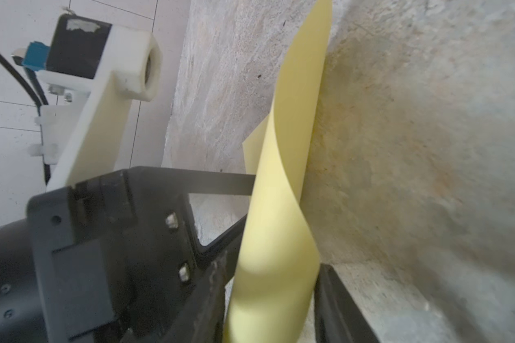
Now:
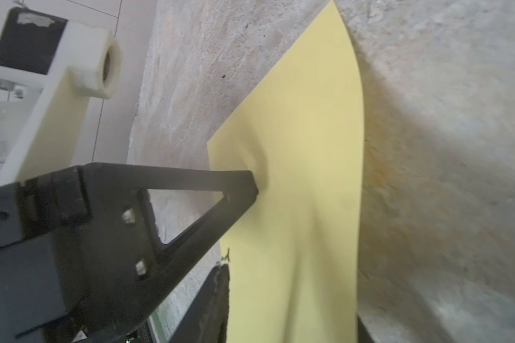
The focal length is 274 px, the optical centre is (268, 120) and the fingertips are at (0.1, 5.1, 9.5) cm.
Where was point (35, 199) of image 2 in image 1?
[85, 203]
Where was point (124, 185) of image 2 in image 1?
[167, 189]
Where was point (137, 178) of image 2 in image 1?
[179, 183]
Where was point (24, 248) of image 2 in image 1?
[75, 252]
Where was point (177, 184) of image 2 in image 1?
[217, 189]
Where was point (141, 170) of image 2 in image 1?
[182, 174]
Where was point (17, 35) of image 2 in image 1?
[66, 41]
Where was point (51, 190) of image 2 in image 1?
[99, 194]
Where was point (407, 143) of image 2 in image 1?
[478, 150]
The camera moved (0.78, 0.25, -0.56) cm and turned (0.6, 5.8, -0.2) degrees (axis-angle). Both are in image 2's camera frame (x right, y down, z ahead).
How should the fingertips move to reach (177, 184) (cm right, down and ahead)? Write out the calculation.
Same point in image 1: (217, 189)
Lens distortion: small, but non-square pixels can throw off triangulation
Estimated depth ≈ 14.0 cm
Right of the camera ≈ -4.7 cm
Down from the camera ≈ 3.1 cm
From the fingertips = (right, down, depth) - fingertips = (-4.7, 3.1, 14.0) - (0.1, 5.1, 9.5) = (-4.8, -2.0, 4.5) cm
Between the fingers? no
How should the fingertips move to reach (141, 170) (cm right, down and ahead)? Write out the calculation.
Same point in image 1: (182, 174)
Lens distortion: small
Without the rotation = (182, 174) rotated by (-0.6, -5.8, 0.2) degrees = (150, 179)
Parallax in x = 150 - 141 = 9 px, too small to triangulate
Estimated depth ≈ 13.3 cm
Right of the camera = (x - centre x) × depth / focal length = (141 - 268) × 13.3 / 274 = -6.2 cm
Down from the camera = (y - centre y) × depth / focal length = (170 - 120) × 13.3 / 274 = 2.4 cm
From the fingertips = (right, down, depth) - fingertips = (-6.2, 2.4, 13.3) - (0.1, 5.1, 9.5) = (-6.3, -2.7, 3.8) cm
Between the fingers? no
